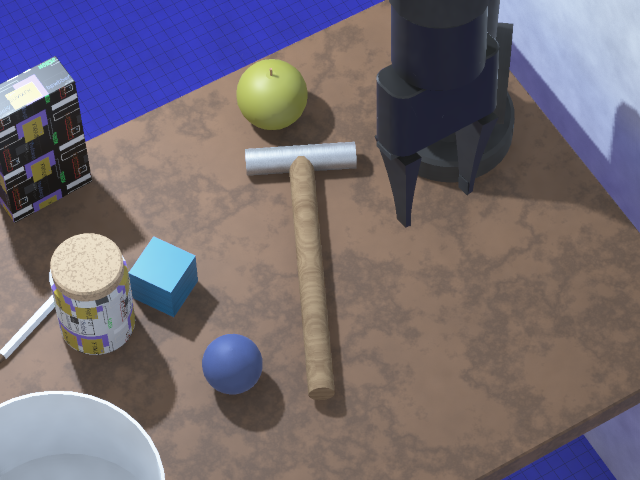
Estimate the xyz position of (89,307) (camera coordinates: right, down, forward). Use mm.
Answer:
(-211, 62, 1958)

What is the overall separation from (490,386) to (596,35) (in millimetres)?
387

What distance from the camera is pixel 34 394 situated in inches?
74.25

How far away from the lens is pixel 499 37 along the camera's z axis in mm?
2046

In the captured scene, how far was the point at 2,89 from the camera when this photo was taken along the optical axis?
1997 mm

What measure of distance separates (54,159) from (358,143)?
31.1cm

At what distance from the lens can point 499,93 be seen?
2.040 meters

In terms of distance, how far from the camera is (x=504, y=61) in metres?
2.035

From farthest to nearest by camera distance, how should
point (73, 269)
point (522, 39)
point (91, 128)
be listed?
point (91, 128) → point (522, 39) → point (73, 269)

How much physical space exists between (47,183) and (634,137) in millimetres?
595

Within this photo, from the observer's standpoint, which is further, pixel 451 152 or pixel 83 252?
pixel 451 152

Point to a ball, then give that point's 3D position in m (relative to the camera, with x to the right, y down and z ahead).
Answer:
[232, 364], at (-0.081, 0.115, 1.972)

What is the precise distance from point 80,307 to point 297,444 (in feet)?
0.780

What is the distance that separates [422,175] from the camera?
2138 millimetres

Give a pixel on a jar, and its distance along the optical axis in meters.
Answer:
(92,294), 1.945 meters

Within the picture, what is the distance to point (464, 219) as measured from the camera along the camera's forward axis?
6.950 ft

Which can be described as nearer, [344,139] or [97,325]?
[97,325]

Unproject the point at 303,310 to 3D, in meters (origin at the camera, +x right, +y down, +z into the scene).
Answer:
(-0.016, 0.067, 2.041)

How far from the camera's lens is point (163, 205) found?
2.129 meters
